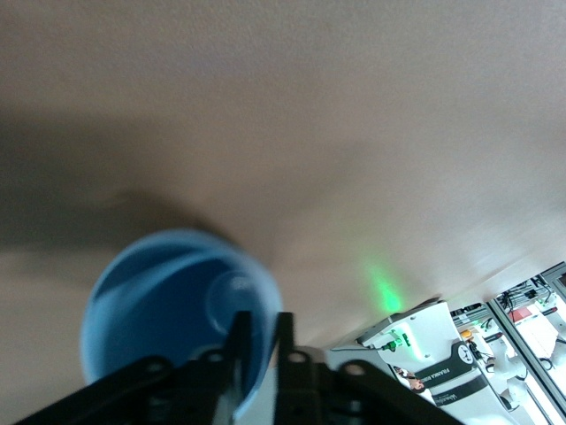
Could you tell me how far apart pixel [277, 20] and pixel [409, 220] really are in centimetres? Answer in a sentence.
Answer: Pixel [277, 20] and pixel [409, 220] are 22.3 centimeters apart.
Could you tell me how far apart pixel [337, 303] and pixel [416, 146] really are in centimetres? Answer in a sentence.
Answer: Pixel [337, 303] and pixel [416, 146] are 28.4 centimeters apart.
Could you tell me how far apart pixel [212, 41] and pixel [54, 243] really are in centimetres? Answer in a sentence.
Answer: Pixel [212, 41] and pixel [54, 243] are 11.3 centimeters apart.
How far away does pixel [277, 20] sit from the point where this was shot in centimetres? Answer in a sentence.
Answer: Looking through the camera, pixel [277, 20] is about 10.4 centimeters away.
What's the range from the camera to pixel [416, 146] in centimetres? Answer in a sentence.
Answer: The range from the camera to pixel [416, 146] is 19.5 centimeters.
Depth of pixel [212, 41] from the viewer in centimetres? Answer in a sentence.
Answer: The camera is separated from pixel [212, 41] by 10.2 centimeters.
